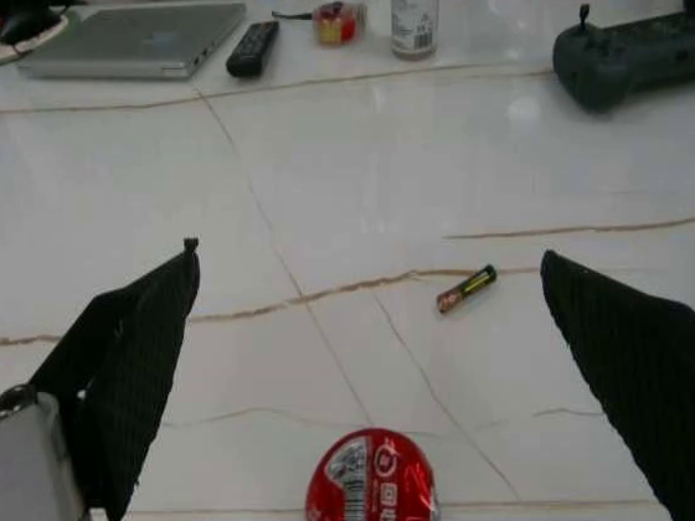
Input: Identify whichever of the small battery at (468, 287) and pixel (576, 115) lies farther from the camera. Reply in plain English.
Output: The farther one is pixel (576, 115).
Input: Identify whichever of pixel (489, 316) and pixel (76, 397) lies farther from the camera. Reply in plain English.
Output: The farther one is pixel (489, 316).
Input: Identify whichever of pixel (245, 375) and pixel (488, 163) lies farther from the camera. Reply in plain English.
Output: The farther one is pixel (488, 163).
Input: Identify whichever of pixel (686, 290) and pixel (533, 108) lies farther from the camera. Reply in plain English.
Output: The farther one is pixel (533, 108).
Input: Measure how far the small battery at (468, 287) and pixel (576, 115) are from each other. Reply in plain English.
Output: roughly 20.8 cm
